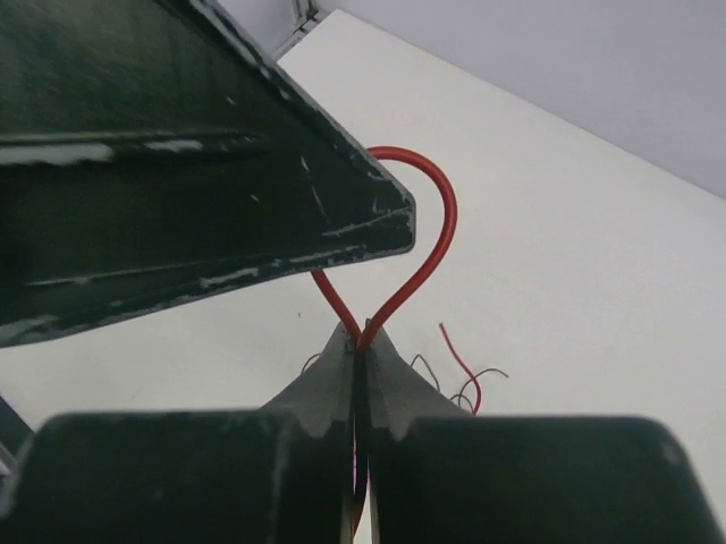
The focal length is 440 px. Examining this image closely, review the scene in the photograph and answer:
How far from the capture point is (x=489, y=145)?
1.928 feet

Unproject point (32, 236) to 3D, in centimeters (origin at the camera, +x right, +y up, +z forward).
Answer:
(-4.7, 0.6, 6.1)

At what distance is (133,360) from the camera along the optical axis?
1.622 ft

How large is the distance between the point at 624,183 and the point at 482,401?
33.7 centimetres

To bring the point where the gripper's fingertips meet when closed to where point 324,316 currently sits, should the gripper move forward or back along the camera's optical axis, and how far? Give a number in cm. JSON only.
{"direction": "forward", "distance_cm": 35.6}

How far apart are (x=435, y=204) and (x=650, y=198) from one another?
26.8 cm

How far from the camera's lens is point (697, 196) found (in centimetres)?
54.4

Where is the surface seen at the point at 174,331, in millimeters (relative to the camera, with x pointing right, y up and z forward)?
(-218, -61, 506)

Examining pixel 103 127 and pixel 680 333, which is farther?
pixel 680 333

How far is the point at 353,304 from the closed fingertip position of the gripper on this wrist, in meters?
0.36

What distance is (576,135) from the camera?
587 mm

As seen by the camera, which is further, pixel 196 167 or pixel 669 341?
pixel 669 341

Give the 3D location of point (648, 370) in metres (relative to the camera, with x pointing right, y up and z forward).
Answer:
(0.303, -0.098, 0.467)

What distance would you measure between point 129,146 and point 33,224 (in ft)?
0.06

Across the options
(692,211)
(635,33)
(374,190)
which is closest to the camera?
(374,190)

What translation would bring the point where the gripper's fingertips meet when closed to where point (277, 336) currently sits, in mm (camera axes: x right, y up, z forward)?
(-97, -48, 349)

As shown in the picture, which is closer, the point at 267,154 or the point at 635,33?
the point at 267,154

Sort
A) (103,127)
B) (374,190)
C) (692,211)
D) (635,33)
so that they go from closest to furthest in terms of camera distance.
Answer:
(103,127)
(374,190)
(635,33)
(692,211)

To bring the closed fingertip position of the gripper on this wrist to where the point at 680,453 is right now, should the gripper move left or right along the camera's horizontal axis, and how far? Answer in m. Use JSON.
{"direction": "right", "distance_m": 0.025}

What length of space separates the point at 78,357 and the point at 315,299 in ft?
0.91

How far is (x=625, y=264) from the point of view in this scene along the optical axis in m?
0.51

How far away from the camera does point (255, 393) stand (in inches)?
18.68

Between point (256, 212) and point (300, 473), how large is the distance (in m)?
0.04

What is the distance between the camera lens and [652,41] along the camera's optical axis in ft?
1.50

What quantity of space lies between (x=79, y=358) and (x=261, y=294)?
0.710 feet

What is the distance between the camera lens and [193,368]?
1.601ft

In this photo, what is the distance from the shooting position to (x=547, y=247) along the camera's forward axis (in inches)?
20.75
